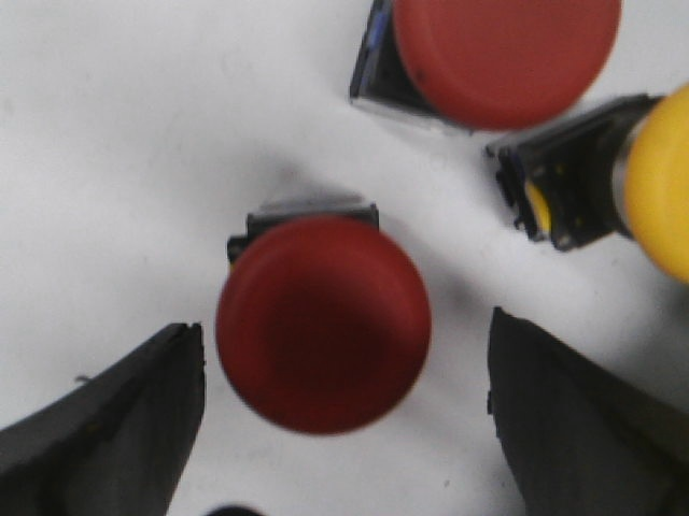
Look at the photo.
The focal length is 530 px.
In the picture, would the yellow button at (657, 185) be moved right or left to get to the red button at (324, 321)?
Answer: Left
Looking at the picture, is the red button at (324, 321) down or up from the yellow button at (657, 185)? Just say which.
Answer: Down
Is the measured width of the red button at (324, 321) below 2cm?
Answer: Nope
